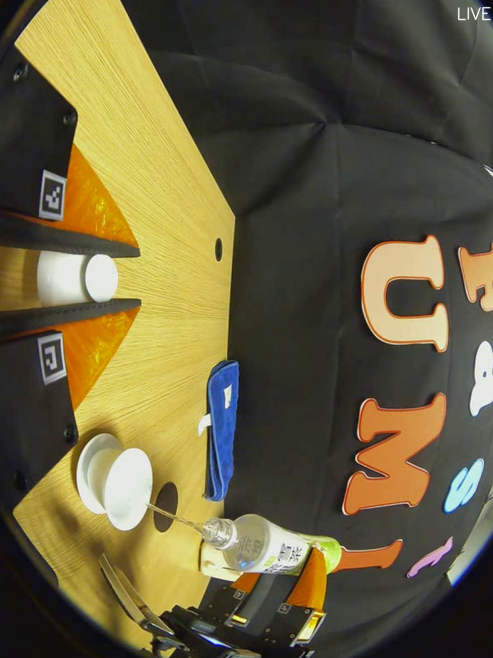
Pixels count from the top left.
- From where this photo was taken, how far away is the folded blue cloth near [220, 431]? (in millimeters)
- ~638 mm.
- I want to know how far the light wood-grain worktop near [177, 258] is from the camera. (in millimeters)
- ~395 mm.
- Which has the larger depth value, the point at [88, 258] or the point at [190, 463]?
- The point at [190, 463].
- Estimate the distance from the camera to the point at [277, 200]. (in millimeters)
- ~684 mm.
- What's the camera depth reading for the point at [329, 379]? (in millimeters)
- ~667 mm.
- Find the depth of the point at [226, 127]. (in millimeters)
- ~599 mm.
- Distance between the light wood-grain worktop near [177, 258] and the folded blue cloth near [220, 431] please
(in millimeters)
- ~442 mm.
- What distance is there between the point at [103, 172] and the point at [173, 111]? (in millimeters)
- ~194 mm.
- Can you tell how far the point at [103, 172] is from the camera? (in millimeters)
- ~181 mm.
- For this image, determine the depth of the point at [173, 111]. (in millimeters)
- ~275 mm.
